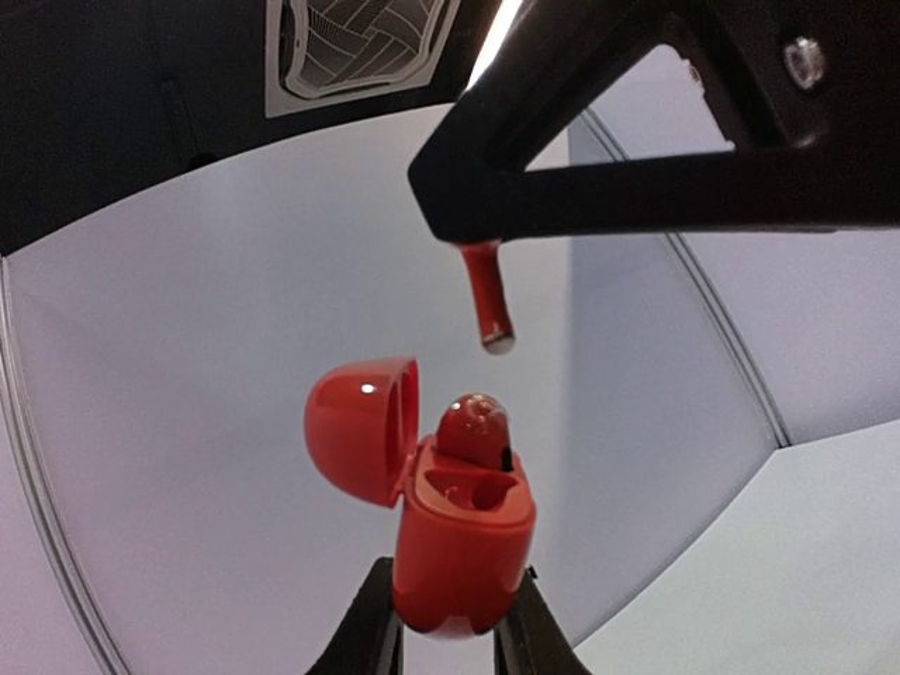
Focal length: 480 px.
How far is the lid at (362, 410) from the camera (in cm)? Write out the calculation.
Real size ~ 2.5 cm
Opposite edges: (362, 362), (362, 498)
Size in the image = 498 - 362 = 136 px
Distance from the camera = focal length * real size / size in the image = 480 * 2.5 / 136 = 8.8 cm
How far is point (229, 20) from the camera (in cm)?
152.1
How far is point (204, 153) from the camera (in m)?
2.114
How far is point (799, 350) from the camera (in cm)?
76.0
